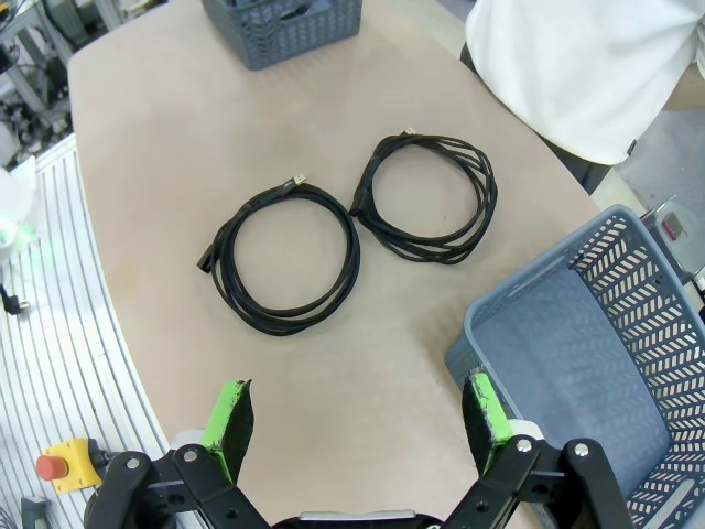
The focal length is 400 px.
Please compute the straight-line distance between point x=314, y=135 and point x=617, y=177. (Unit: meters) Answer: 1.738 m or so.
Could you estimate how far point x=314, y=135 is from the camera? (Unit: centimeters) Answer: It's about 50.2 cm away.
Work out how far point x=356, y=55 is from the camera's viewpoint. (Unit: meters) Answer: That's 0.564 m.
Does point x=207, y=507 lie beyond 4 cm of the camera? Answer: yep
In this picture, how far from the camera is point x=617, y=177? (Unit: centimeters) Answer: It's roughly 159.3 cm from the lens.
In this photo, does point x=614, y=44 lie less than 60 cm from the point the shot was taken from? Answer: yep
